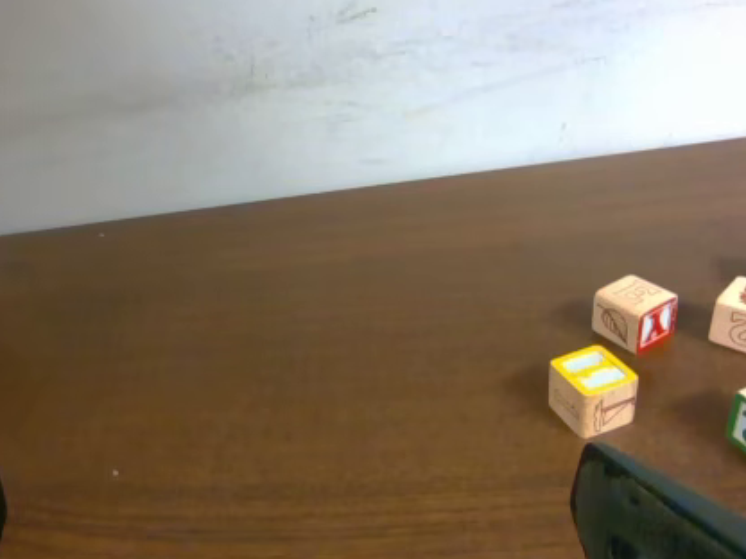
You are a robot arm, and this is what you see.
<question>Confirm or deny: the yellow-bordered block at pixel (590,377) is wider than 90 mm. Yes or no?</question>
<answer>no</answer>
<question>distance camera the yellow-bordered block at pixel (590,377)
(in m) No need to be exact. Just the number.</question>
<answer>0.29</answer>
